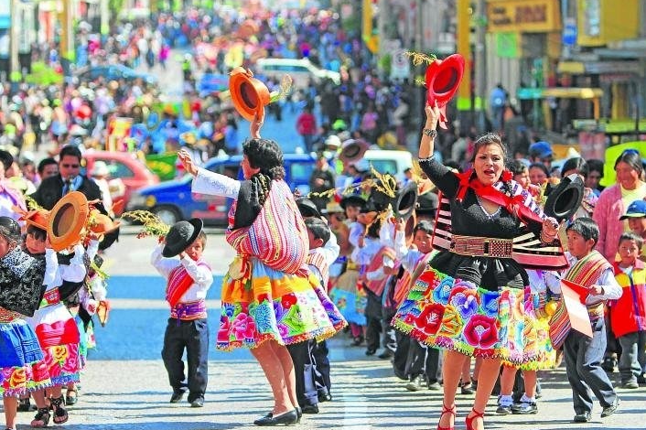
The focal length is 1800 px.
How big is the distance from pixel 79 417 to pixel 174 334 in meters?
0.97

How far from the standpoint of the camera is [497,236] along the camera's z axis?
9.98m

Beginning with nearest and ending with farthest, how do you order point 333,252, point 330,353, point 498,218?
1. point 498,218
2. point 333,252
3. point 330,353

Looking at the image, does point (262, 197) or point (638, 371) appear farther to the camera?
point (638, 371)

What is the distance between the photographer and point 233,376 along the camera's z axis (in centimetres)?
1399

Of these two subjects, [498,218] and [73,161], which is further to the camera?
[73,161]

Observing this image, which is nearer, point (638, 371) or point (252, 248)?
point (252, 248)

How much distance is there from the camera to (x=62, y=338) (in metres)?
10.7

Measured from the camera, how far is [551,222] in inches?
394

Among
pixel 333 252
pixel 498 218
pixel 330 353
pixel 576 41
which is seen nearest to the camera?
pixel 498 218

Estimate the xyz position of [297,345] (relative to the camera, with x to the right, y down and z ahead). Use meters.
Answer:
(-0.16, 0.84, 11.53)

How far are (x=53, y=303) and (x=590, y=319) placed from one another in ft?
11.2

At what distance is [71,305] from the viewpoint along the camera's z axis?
11.6m

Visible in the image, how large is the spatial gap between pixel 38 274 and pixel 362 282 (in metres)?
5.67

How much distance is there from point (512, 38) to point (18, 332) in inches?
1575

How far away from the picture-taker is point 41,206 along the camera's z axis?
14.1 m

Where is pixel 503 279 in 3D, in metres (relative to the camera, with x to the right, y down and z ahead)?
(1.00, 0.36, 9.94)

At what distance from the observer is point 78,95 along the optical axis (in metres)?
55.9

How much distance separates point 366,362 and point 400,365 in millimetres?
1605

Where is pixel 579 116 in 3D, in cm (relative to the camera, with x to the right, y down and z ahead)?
(581, -223, 4068)

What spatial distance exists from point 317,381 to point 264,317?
1823 millimetres

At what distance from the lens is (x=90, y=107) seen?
54.3m

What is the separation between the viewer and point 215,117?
1884 inches
